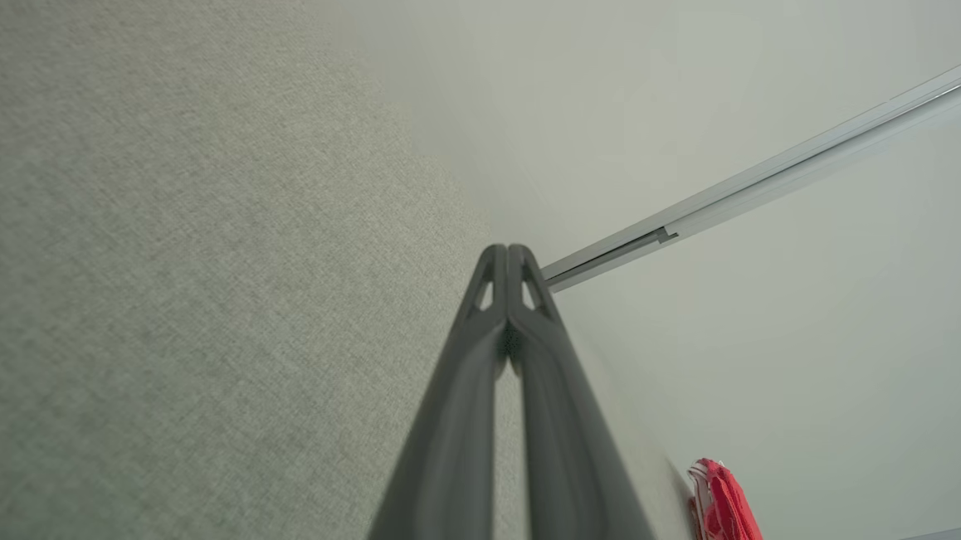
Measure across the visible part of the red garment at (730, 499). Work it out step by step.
Actual span ≈ 5.2 cm
Opposite edges: (706, 510), (744, 494)
Apparent span = √((744 − 706)² + (510 − 494)²) = 41 px
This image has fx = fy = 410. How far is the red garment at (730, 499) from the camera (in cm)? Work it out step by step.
Depth = focal length × actual span / apparent span = 410 × 5.2 / 41 = 52.0 cm
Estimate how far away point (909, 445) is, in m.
0.825
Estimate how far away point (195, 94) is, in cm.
19.7
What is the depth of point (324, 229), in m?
0.223
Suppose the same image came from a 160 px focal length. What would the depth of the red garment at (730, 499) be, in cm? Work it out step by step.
Depth = focal length × actual span / apparent span = 160 × 5.2 / 41 = 20.3 cm
